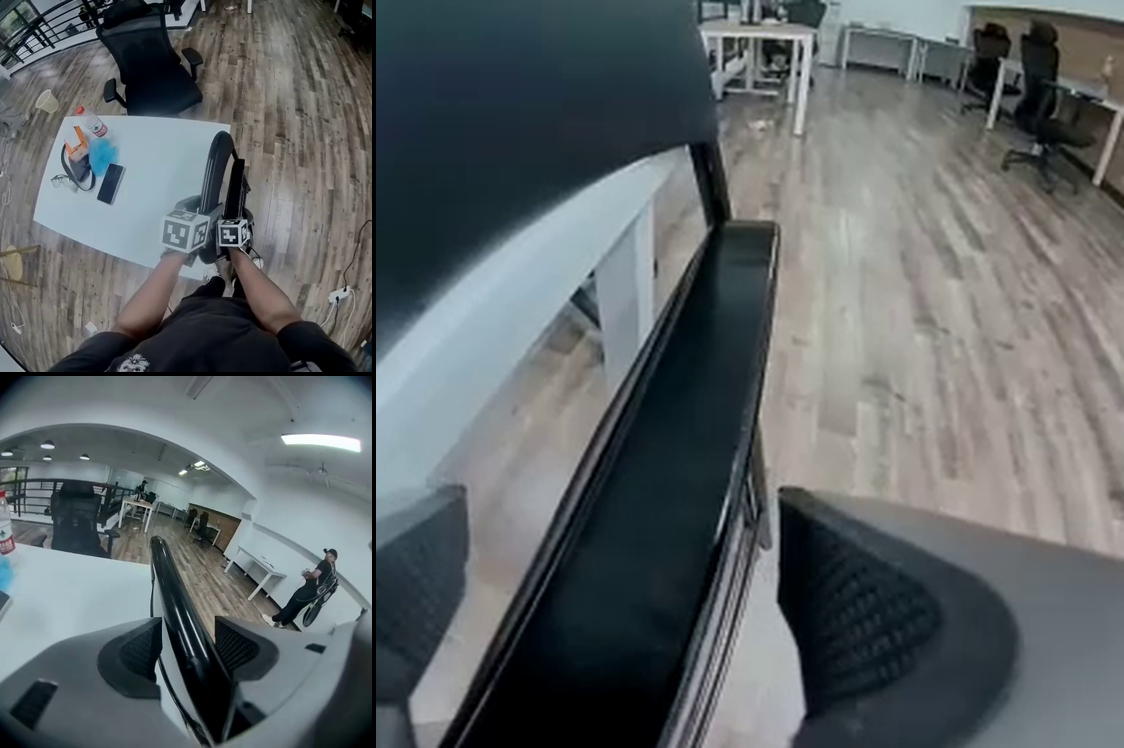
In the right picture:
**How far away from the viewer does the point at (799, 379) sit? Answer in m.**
1.169 m

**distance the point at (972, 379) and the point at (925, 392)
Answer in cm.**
20.3 cm

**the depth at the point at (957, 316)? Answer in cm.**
149.8 cm

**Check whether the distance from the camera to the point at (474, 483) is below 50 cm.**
no

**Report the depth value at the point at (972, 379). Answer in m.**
1.290 m

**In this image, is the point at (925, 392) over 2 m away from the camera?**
no

